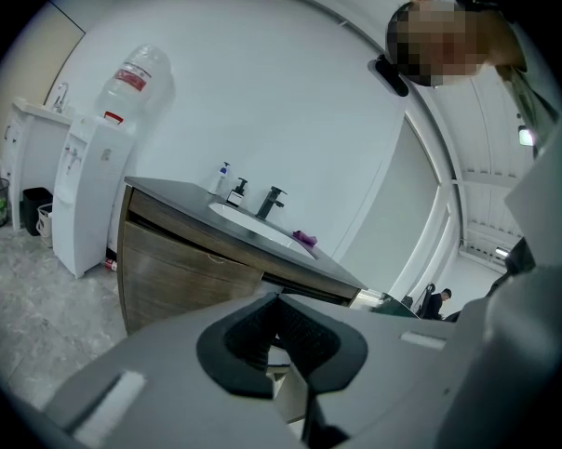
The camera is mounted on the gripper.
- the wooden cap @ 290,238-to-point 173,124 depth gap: no wooden cap in this image
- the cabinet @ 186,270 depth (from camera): 28.3 cm
